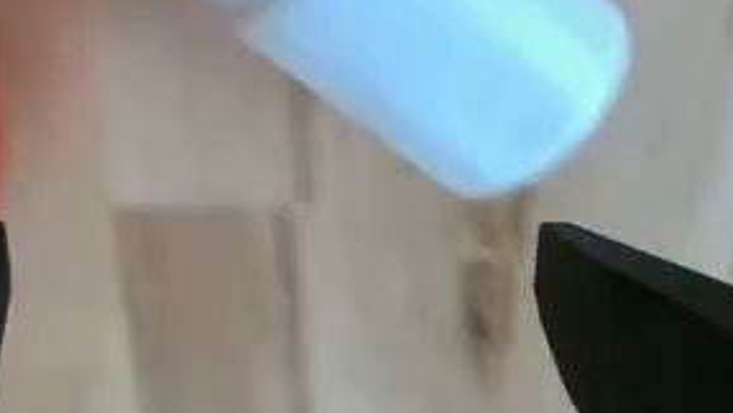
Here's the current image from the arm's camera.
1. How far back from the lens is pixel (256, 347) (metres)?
0.199 m.
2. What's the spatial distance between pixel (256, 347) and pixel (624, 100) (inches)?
3.8 in.
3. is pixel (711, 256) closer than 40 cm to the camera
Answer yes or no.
Yes.
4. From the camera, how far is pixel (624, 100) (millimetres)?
173 mm.
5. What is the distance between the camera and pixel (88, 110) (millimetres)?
161 mm.
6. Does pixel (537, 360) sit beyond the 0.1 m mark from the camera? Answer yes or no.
Yes.
